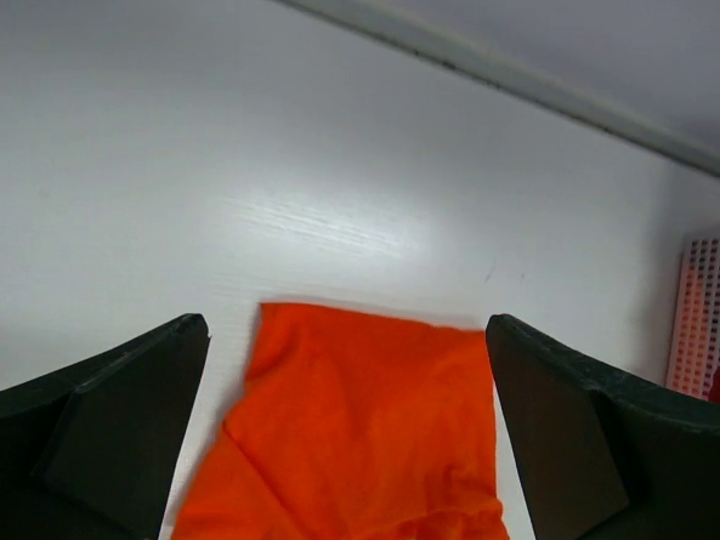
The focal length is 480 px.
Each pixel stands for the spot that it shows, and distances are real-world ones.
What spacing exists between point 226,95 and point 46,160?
5.45 inches

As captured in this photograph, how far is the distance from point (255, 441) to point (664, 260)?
1.786 feet

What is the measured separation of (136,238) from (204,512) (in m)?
0.22

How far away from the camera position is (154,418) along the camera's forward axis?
0.11 m

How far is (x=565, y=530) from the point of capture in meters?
0.10

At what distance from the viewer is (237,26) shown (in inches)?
15.03

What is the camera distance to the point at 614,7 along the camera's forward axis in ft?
1.30

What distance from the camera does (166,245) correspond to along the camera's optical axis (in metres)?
0.37

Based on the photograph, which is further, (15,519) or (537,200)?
(537,200)

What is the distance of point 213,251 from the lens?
38.0 cm

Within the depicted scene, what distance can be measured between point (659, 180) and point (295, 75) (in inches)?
18.83

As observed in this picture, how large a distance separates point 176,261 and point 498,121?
0.34m

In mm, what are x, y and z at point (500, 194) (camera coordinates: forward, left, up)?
(492, -146, 78)

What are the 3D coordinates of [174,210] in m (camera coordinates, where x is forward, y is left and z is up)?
(0.368, 0.144, 0.046)

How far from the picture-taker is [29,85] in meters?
0.33

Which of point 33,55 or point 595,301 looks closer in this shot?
point 33,55

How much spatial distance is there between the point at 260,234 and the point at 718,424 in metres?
0.36

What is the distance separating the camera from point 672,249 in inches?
23.86

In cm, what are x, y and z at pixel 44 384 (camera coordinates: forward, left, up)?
(9.0, 6.0, -2.2)

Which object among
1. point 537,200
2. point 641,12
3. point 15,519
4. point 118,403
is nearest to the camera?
point 15,519

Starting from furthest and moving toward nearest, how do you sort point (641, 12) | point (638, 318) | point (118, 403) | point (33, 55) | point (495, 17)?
1. point (638, 318)
2. point (495, 17)
3. point (641, 12)
4. point (33, 55)
5. point (118, 403)

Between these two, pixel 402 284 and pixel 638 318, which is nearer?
pixel 402 284

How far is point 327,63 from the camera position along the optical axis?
413 millimetres
